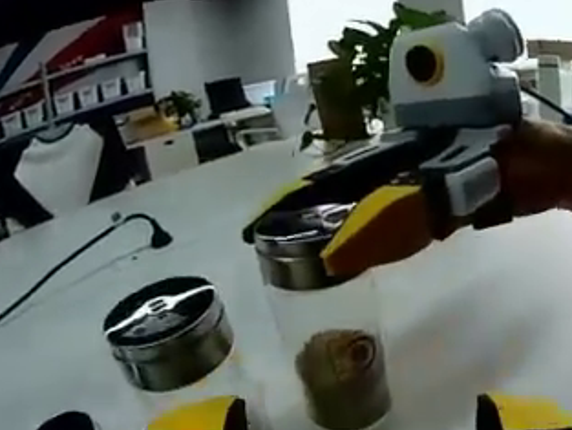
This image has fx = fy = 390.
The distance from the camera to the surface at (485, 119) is 18.8 centimetres.
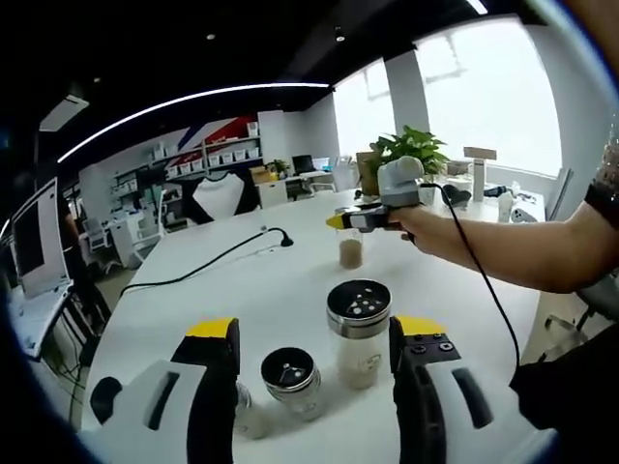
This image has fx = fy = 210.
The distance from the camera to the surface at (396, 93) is 232.5 centimetres.
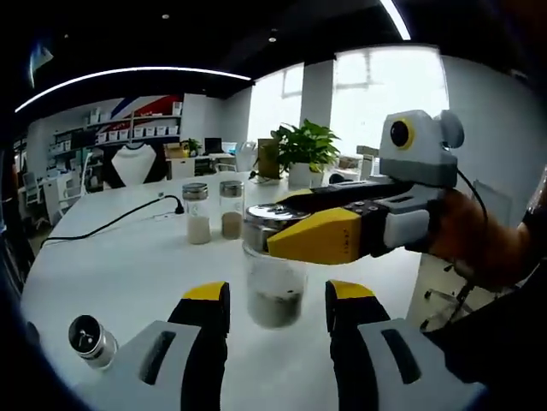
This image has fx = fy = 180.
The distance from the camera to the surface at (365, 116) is 204.7 centimetres.
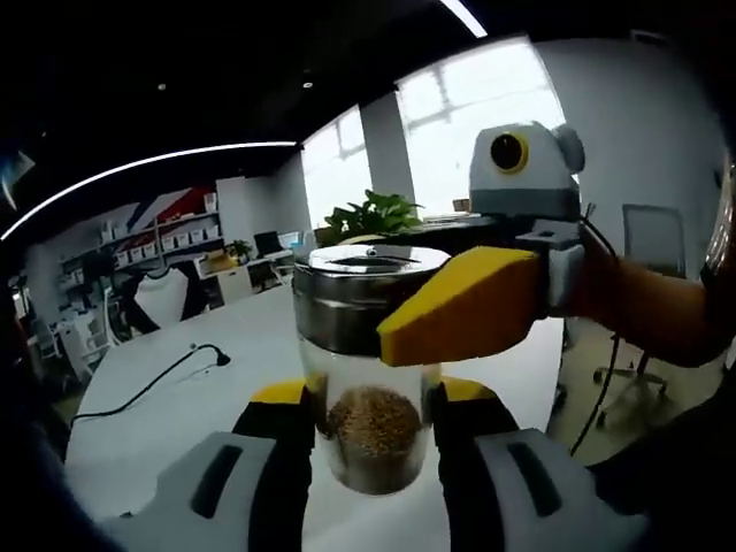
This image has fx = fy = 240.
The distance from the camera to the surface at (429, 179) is 245.0 centimetres.
